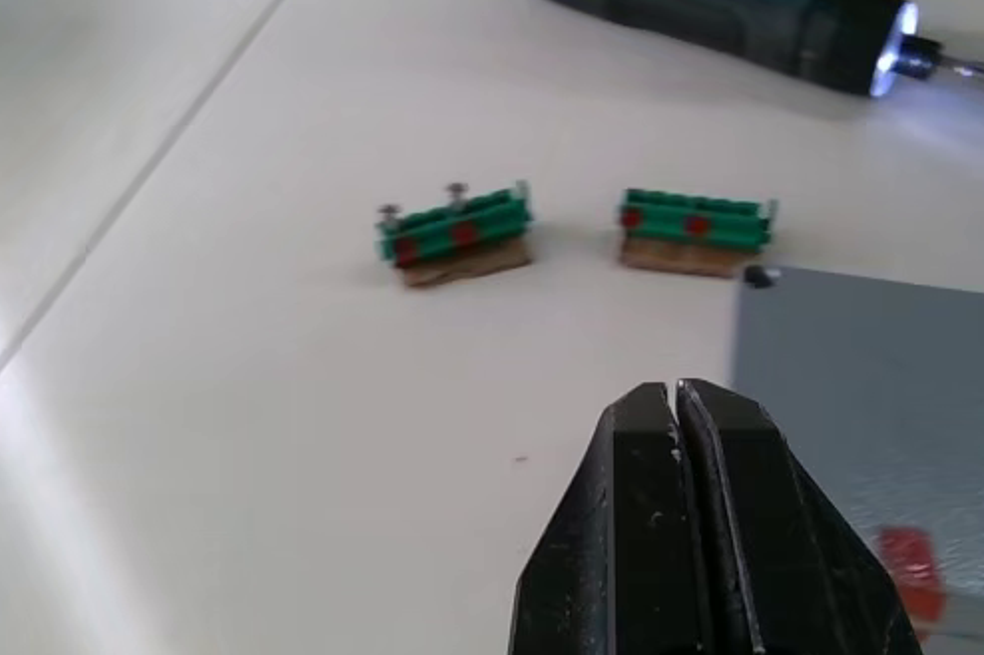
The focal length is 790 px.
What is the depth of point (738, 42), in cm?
32.5
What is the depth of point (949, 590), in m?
0.131
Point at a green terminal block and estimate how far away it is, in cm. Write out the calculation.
Location: (672, 233)
Endpoints: (622, 226), (766, 242)
Apparent size = sqrt((766 - 622)**2 + (242 - 226)**2) = 145 px
True size ~ 4.7 cm
Distance = focal length * true size / apparent size = 790 * 4.7 / 145 = 25.6 cm
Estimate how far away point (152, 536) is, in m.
0.203
